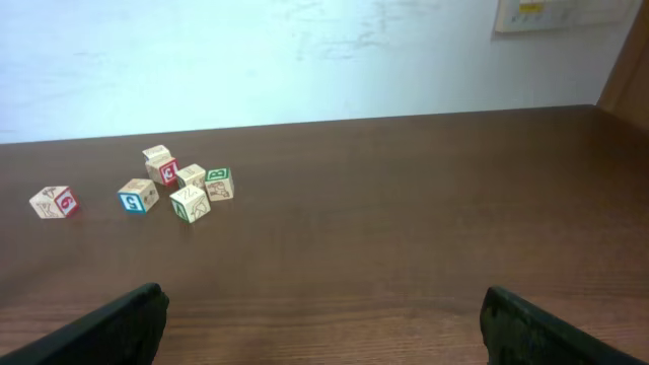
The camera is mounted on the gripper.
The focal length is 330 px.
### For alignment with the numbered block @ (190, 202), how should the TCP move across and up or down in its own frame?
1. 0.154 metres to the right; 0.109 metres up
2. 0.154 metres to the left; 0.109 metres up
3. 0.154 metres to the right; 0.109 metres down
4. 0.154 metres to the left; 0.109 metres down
4

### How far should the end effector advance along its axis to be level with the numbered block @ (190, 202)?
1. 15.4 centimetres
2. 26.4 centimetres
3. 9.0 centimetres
2

